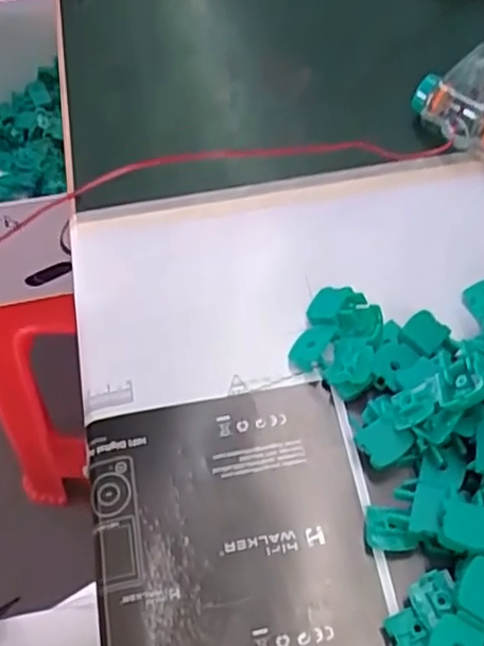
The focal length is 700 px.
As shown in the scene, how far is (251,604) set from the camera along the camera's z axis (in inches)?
10.40

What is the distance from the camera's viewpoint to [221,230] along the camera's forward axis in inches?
14.89

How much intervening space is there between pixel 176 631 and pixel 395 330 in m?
0.159

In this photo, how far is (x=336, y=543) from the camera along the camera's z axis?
27.5 cm

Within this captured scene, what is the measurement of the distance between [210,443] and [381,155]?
0.181 m

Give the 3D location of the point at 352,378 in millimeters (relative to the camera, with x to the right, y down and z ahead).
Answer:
(48, 24, 300)

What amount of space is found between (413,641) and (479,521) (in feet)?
0.164

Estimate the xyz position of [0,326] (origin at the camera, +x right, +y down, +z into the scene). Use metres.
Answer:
(-0.238, 0.005, 0.701)

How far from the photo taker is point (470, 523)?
24.7 cm

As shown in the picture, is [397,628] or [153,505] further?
[153,505]

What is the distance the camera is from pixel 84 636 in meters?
0.433

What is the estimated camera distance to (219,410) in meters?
0.310

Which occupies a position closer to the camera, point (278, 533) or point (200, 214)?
point (278, 533)

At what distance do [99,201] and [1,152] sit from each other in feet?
1.327

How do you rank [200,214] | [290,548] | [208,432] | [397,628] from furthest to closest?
[200,214]
[208,432]
[290,548]
[397,628]

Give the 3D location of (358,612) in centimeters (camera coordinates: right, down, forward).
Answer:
(4.5, 11.1, 26.0)

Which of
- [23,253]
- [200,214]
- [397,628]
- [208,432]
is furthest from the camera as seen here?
[23,253]

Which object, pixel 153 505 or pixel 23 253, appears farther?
pixel 23 253

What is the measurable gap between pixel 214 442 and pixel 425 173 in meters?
0.186

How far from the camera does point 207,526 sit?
28.2cm

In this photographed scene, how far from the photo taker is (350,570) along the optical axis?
27.0 cm

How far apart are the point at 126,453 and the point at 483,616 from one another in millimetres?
157

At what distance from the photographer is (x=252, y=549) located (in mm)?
276
